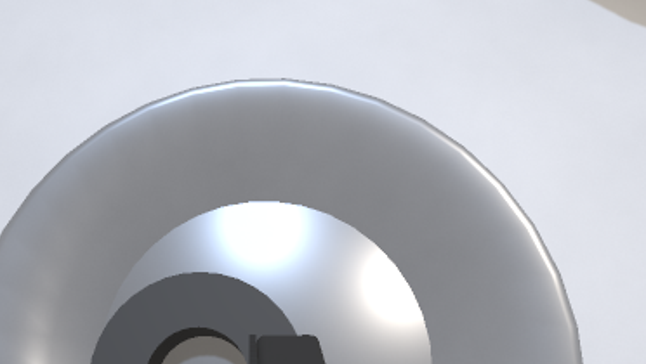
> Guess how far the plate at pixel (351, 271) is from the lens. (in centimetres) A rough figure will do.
Close to 24 centimetres.
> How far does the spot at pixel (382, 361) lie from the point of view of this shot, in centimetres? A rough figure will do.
The spot at pixel (382, 361) sits about 23 centimetres away.
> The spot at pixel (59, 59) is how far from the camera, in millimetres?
I'd estimate 266 millimetres.
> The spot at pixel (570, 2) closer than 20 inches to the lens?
Yep.
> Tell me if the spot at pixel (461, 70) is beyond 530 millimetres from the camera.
Nope.
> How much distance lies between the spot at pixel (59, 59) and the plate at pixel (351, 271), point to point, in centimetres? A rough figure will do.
Around 14 centimetres, point to point.
